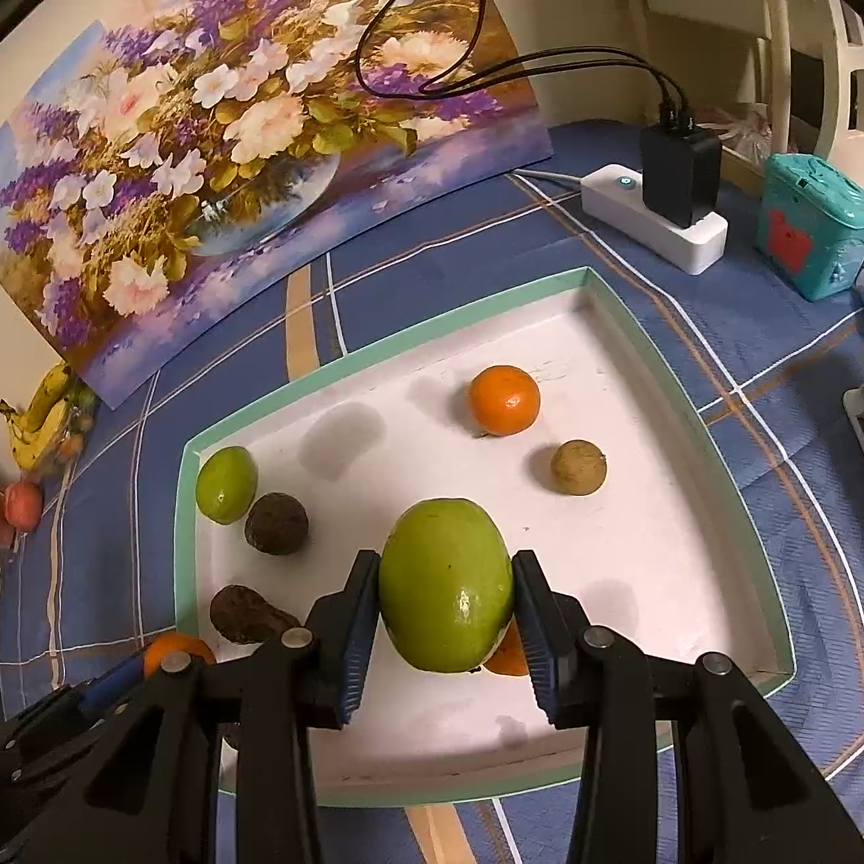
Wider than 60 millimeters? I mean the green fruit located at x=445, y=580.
nope
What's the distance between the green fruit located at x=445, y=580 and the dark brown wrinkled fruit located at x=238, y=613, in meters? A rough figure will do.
Roughly 0.15 meters.
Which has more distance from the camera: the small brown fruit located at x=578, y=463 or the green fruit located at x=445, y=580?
Probably the small brown fruit.
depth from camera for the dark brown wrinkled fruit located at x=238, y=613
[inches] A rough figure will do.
Depth: 7 inches.
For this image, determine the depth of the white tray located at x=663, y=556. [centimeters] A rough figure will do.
Approximately 16 centimeters.
